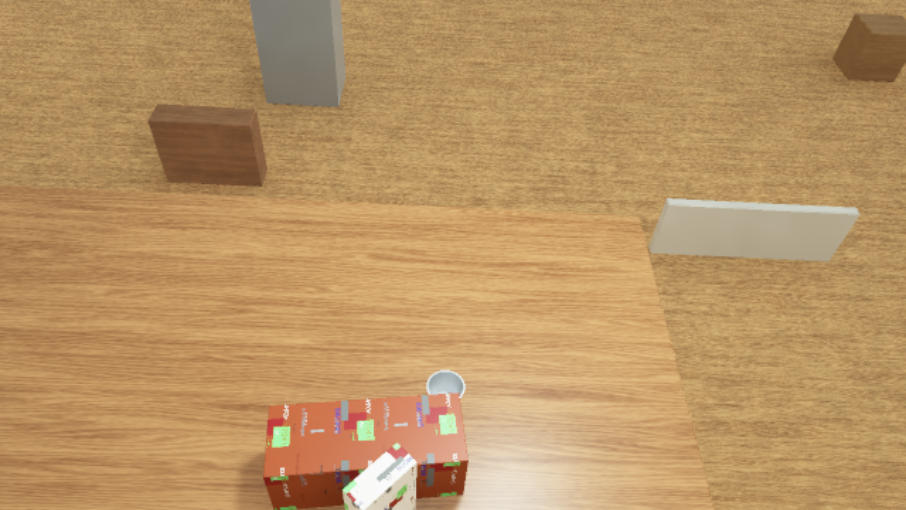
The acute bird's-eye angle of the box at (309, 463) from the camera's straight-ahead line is 80°.
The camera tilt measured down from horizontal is 46°.
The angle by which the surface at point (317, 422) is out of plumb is 90°.
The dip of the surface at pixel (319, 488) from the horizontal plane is 90°.
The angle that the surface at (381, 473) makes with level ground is 0°.
